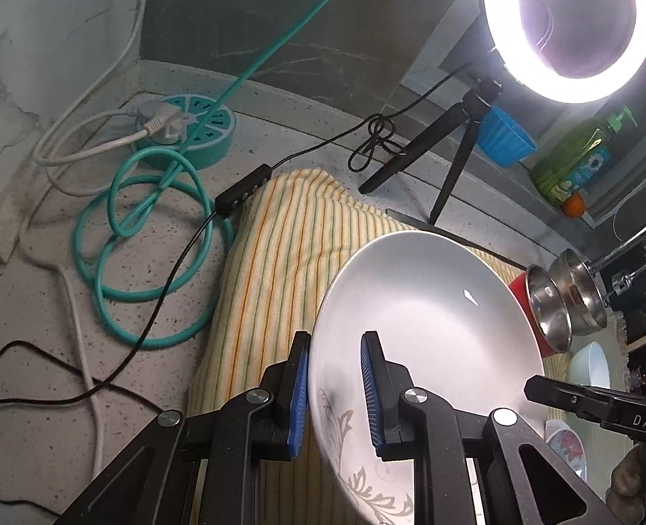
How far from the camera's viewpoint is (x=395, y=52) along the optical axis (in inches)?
11.22

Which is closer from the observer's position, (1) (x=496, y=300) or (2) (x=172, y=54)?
(1) (x=496, y=300)

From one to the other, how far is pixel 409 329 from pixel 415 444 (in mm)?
102

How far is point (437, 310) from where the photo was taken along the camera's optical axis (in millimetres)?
177

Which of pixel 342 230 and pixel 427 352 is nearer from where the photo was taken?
pixel 427 352

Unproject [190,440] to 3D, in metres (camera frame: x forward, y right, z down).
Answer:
(0.063, -0.036, 0.048)

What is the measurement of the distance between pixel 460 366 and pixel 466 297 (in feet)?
0.156

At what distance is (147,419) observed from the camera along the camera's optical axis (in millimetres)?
156

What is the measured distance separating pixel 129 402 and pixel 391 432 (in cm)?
18.4

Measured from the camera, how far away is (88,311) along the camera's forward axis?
0.563ft

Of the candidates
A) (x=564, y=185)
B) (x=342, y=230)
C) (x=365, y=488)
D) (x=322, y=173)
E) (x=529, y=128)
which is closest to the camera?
(x=365, y=488)

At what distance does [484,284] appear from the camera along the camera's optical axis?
0.600 ft

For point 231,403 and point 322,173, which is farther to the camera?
point 322,173

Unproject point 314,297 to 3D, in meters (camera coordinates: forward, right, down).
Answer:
(0.218, -0.007, 0.026)

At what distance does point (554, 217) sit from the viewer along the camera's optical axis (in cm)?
47.2

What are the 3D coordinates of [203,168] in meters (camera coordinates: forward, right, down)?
(0.283, -0.127, -0.099)

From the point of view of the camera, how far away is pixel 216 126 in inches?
11.12

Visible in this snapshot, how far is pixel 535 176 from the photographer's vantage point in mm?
466

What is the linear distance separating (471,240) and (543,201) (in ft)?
0.774

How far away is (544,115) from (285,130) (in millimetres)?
525

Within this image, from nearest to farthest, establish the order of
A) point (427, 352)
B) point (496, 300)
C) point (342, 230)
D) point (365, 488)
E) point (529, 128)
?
point (365, 488) → point (427, 352) → point (496, 300) → point (342, 230) → point (529, 128)

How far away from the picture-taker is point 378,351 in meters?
0.105

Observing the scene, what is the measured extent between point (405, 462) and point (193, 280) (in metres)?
0.199
